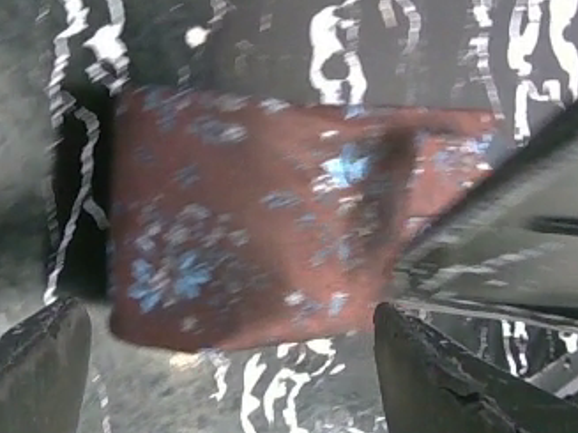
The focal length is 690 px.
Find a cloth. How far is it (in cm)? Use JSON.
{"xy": [266, 214], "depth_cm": 16.5}
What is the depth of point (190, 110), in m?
0.163
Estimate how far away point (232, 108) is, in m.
0.162
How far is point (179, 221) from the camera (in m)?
0.164
